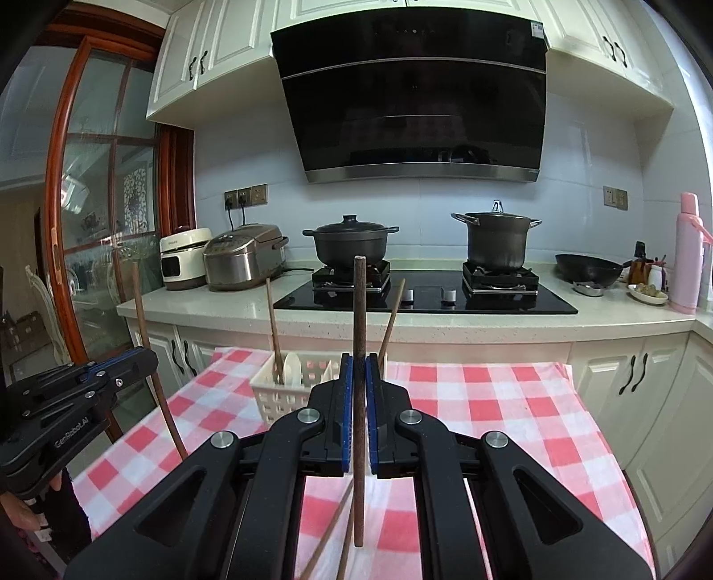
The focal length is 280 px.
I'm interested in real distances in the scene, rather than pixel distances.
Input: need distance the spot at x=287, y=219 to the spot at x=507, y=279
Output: about 930 millimetres
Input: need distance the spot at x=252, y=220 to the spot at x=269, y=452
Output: about 1309 millimetres
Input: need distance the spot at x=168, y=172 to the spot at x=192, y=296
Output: about 829 millimetres
